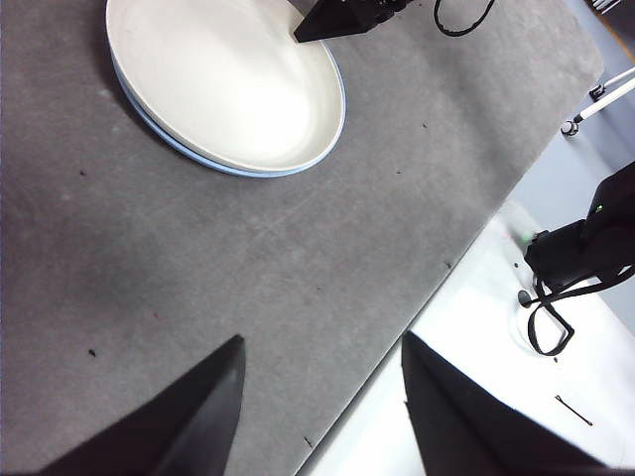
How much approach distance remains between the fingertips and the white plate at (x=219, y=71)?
31.0 centimeters
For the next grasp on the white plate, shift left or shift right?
left
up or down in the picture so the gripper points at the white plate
up
